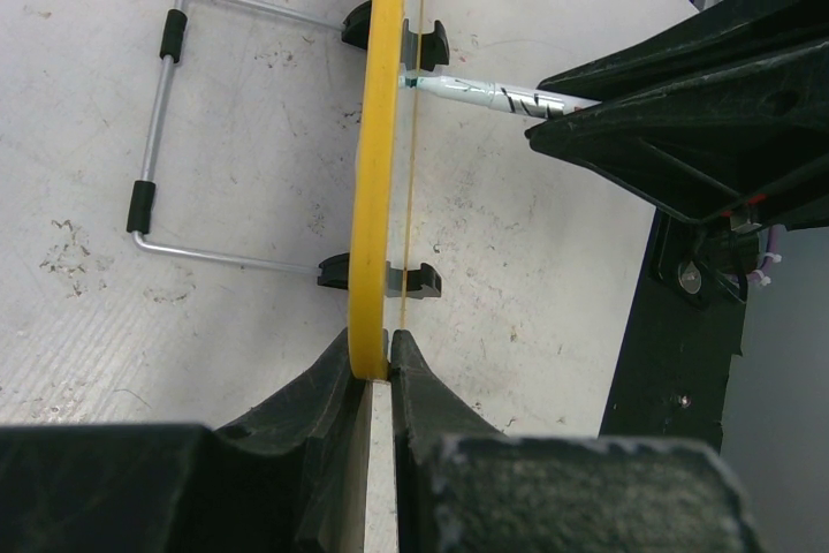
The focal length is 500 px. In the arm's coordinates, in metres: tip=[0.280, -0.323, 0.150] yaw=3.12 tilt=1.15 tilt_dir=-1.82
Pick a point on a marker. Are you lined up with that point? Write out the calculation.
Marker: pixel (504, 98)
Where the gripper would land if lowered vertically: (275, 361)
Error right in the picture: about 0.050 m
Error up in the picture: about 0.093 m
Picture right, in the arm's axes = (cos(yaw), sin(yaw)) = (cos(3.12), sin(3.12)) = (-1.000, 0.022)
Picture up, in the arm's axes = (-sin(yaw), cos(yaw)) = (-0.022, -1.000)
Move = error right * picture right + error up * picture up = 0.050 * (-1.000, 0.022) + 0.093 * (-0.022, -1.000) = (-0.052, -0.092) m
New position = tip + move = (0.280, -0.323) + (-0.052, -0.092) = (0.228, -0.415) m
Length of the move = sqrt((-0.052)^2 + (-0.092)^2) = 0.106 m
Lined up (within 0.02 m)? 0.106 >= 0.02, so no
